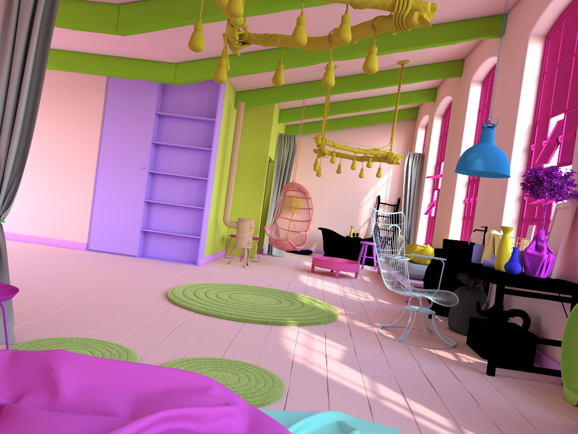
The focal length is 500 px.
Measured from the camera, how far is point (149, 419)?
1.44 meters

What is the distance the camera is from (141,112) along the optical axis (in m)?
7.95

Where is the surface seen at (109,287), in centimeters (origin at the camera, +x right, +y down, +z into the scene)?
(-195, 70, 543)

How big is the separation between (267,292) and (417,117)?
8.39 metres

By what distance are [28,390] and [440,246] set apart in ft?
25.9

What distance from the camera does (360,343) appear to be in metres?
4.44

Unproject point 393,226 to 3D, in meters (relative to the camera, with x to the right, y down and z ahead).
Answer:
(2.69, 0.09, 12.85)

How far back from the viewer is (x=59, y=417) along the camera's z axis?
4.79 feet

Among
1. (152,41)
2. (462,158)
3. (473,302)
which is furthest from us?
(152,41)

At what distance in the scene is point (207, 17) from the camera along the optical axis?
5039 mm

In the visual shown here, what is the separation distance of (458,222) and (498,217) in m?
2.19

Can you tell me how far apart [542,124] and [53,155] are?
710cm

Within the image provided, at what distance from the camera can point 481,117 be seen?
8106 millimetres

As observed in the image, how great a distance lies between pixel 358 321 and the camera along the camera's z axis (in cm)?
536

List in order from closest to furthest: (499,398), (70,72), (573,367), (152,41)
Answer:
(499,398) → (573,367) → (152,41) → (70,72)

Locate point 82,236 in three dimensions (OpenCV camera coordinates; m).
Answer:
(-3.33, 0.22, 8.07)

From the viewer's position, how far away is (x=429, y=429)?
2.78m

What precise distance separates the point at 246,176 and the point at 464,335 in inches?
231

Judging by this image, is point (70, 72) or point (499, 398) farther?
point (70, 72)

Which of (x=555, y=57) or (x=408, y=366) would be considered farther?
(x=555, y=57)

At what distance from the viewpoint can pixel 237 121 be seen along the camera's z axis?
8.63 meters

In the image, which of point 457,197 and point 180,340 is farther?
point 457,197

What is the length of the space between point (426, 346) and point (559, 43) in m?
3.72
